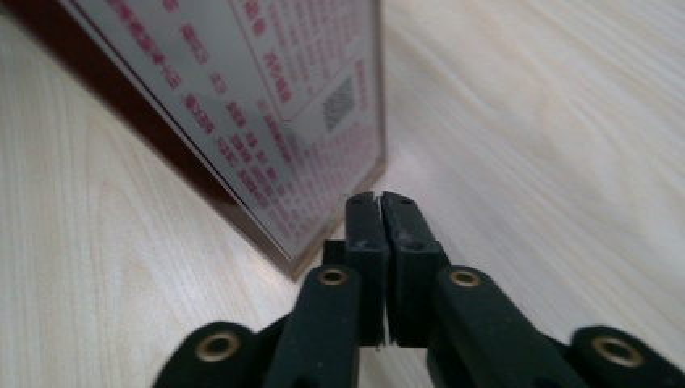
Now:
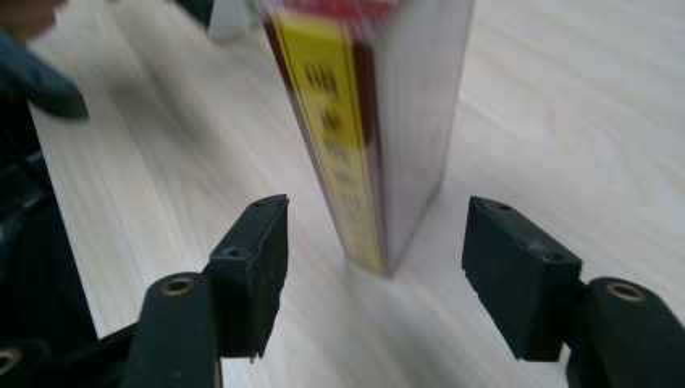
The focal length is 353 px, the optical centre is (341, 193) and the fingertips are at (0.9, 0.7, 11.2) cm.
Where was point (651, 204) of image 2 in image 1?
[639, 232]
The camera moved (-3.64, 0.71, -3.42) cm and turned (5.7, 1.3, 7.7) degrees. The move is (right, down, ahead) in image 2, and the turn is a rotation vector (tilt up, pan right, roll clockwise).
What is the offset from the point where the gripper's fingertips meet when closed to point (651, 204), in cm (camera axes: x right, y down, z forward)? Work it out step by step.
Same point in image 1: (639, 232)
Lens distortion: small
Without the rotation = (639, 232) rotated by (-5.7, -1.3, -7.7) degrees = (633, 227)
Disparity in y = 227 - 204 = 23 px
Pixels from centre = 227 - 193 = 34 px
Depth = (focal length · move down - pixels from centre · move ahead) / disparity = (353 · 0.71 - 34 · (-3.42)) / 23 = (250.63 - (-116.28)) / 23 = 366.91 / 23 = 16.0 cm
Right of the camera = (x - centre x) · depth / focal length = (651 - 341) · 16.0 / 353 = 14.1 cm
Down from the camera = (y - centre y) · depth / focal length = (204 - 193) · 16.0 / 353 = 0.5 cm
From the fingertips = (right, down, depth) - fingertips = (14.1, 0.5, 16.0) - (0.9, 0.7, 11.2) = (13.2, -0.2, 4.8) cm
Would closing now pinch that exact spot? no
